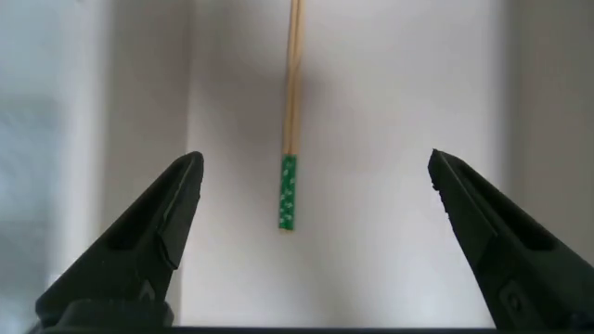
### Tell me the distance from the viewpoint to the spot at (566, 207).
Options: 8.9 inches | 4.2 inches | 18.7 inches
8.9 inches

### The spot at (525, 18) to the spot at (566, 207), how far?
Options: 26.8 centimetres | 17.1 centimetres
17.1 centimetres

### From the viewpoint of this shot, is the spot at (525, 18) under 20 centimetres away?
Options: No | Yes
No

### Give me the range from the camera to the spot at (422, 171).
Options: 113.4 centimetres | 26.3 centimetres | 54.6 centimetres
26.3 centimetres

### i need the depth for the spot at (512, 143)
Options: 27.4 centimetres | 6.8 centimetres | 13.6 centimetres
27.4 centimetres

